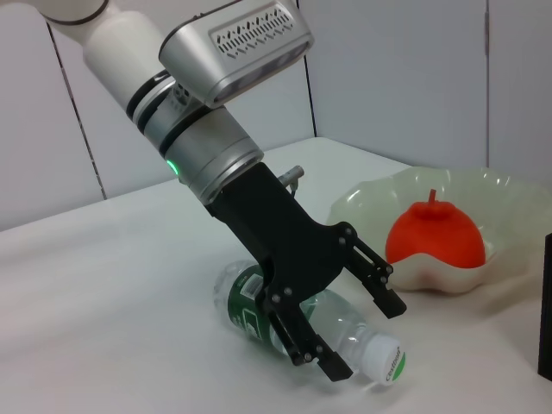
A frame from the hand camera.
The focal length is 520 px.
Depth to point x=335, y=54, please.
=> about 86.7 cm
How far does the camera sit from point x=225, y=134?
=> about 34.8 cm
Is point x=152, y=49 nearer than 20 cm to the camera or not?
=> no
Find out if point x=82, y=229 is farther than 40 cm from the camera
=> yes
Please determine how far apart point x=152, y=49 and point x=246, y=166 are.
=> about 10.6 cm
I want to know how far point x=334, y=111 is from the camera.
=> about 92.8 cm
